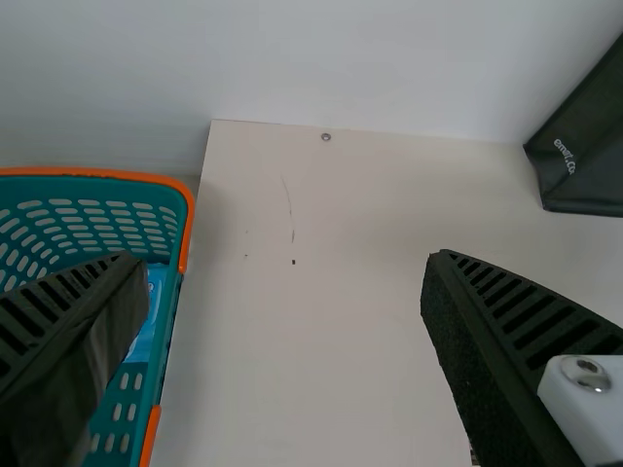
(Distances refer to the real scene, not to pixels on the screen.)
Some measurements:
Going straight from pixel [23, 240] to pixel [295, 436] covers 424 millimetres.
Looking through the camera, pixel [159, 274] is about 526 millimetres away.
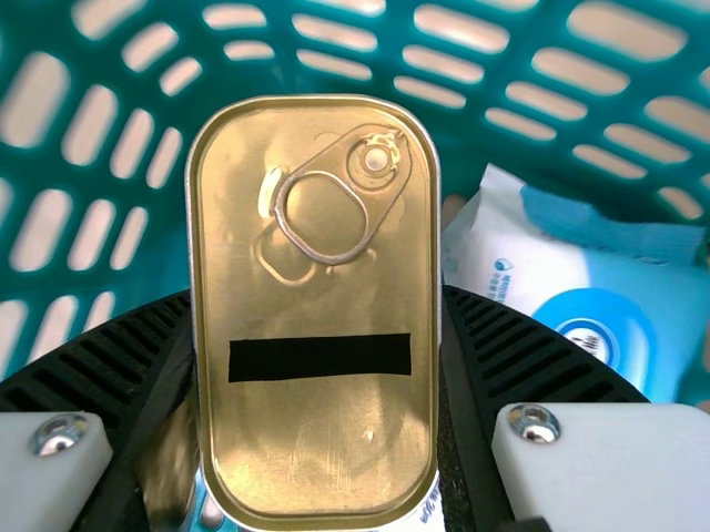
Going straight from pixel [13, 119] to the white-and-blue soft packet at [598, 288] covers 158 millimetres.
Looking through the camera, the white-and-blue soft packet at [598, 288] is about 129 millimetres away.
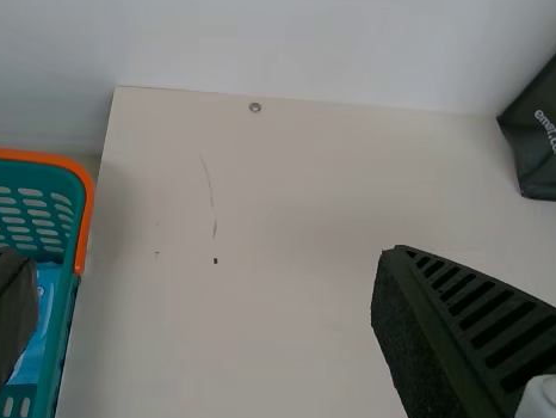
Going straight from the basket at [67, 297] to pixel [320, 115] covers 361 millimetres.
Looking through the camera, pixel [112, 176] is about 485 millimetres away.
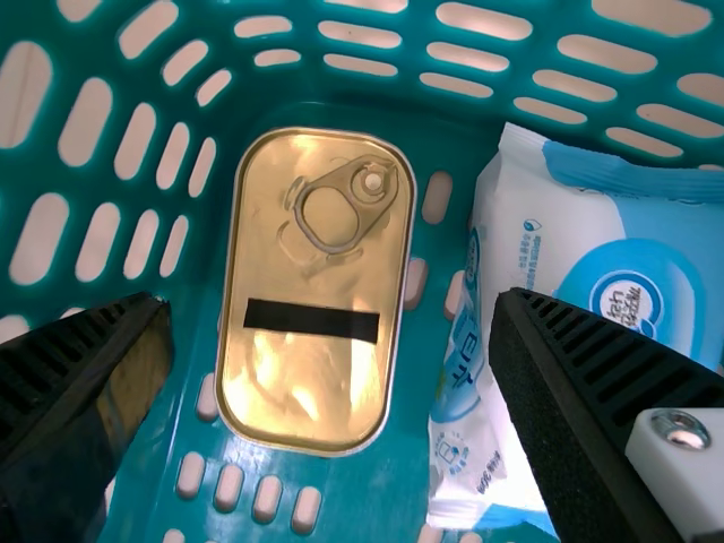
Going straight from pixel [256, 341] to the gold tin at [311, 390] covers 24 millimetres.
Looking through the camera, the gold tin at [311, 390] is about 141 millimetres away.
